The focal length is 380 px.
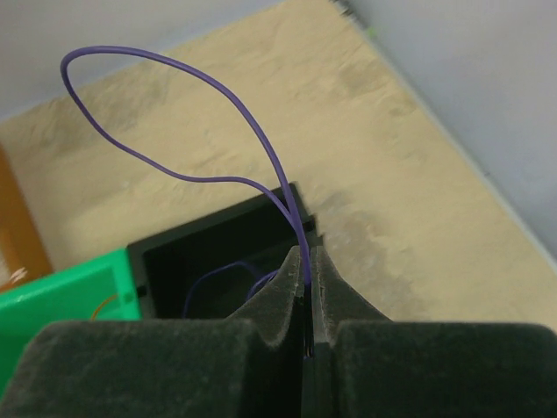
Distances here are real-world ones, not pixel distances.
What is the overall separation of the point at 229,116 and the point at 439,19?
0.711 feet

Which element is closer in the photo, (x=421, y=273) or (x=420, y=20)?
(x=421, y=273)

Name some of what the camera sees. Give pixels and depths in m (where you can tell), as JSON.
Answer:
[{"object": "purple cable", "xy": [153, 64]}, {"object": "black bin", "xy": [196, 248], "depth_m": 0.273}]

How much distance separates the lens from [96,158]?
39.1 cm

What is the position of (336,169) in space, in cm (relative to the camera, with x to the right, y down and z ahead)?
(5.4, -3.6, 35.0)

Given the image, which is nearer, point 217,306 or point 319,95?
point 217,306

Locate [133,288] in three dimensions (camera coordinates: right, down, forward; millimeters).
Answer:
(-90, 50, 245)

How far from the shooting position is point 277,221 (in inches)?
11.10

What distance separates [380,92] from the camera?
0.38 m

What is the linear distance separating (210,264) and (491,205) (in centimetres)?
24.2

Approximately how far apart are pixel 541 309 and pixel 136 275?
29.6cm

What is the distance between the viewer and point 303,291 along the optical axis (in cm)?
9.7

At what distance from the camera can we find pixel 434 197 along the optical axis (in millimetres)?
325

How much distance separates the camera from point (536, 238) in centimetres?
30.0

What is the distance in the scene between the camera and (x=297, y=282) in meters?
0.10

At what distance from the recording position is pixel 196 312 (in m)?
0.31

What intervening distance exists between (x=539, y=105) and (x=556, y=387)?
31.4 cm

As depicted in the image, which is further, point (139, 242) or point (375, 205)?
point (375, 205)
